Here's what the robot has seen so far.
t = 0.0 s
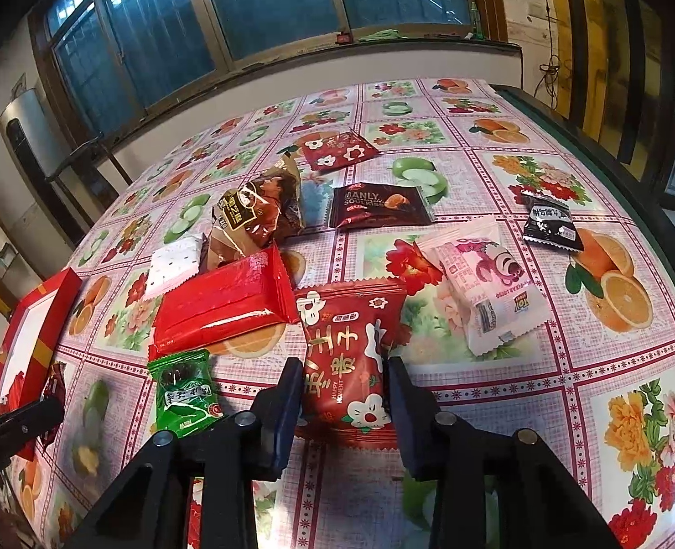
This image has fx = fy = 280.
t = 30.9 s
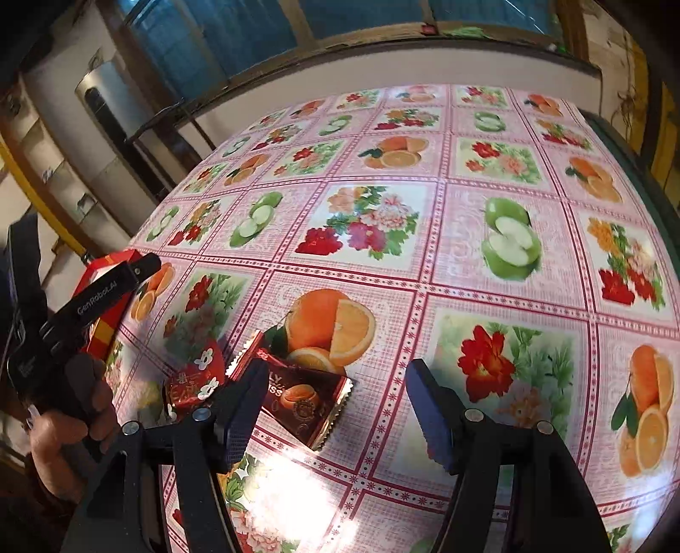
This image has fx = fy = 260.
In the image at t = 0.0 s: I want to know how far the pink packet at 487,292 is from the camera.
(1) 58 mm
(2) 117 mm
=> 2
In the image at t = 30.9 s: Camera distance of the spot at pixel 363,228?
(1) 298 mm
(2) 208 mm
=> 2
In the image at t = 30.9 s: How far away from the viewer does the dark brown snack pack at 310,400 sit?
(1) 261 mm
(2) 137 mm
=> 2
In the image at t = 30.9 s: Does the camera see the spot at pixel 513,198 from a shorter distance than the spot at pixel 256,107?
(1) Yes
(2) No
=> 1
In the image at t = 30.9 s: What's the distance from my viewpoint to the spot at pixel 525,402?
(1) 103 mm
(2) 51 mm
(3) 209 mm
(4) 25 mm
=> 1
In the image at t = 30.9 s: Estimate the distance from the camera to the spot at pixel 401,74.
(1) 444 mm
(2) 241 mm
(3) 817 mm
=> 3
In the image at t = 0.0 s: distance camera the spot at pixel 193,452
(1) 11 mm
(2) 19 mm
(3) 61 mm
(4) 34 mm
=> 3
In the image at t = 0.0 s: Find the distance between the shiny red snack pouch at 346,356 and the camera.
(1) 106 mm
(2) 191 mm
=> 1
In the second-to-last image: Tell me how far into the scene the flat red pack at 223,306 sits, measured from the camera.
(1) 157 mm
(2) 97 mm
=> 1
